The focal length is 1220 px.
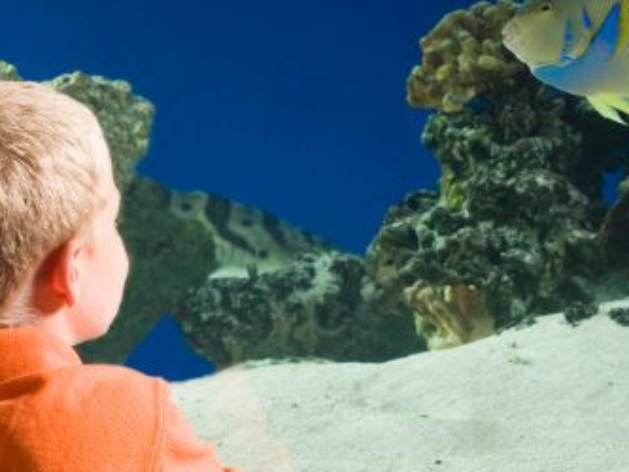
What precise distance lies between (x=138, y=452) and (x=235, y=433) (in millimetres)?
1370

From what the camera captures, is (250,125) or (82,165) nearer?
(82,165)

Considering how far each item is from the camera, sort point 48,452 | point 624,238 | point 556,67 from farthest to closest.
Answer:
point 624,238 > point 556,67 > point 48,452

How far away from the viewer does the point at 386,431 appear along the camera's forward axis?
2732mm

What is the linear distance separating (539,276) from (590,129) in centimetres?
40

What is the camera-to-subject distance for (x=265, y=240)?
2.81m

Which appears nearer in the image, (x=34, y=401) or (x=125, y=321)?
(x=34, y=401)

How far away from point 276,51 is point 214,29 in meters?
0.15

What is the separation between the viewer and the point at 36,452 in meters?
1.32

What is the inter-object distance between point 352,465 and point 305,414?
0.56ft

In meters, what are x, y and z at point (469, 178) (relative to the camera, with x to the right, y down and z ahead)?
(0.38, -0.14, 2.98)

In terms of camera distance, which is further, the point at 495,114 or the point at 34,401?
the point at 495,114

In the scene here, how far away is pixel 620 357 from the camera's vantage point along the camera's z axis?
9.45 ft

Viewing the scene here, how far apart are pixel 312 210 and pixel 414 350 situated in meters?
0.43

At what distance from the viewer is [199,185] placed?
110 inches

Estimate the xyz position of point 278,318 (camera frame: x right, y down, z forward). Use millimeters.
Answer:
(-85, 190, 2854)

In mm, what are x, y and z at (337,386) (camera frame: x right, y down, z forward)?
(51, 344, 2825)

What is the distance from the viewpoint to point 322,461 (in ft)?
8.68

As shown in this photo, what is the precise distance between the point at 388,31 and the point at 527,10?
0.35m

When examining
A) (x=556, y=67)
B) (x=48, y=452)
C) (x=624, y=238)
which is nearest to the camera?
(x=48, y=452)

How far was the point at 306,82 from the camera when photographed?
109 inches

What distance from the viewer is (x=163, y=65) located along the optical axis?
277 cm

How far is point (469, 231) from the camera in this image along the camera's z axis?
2986mm
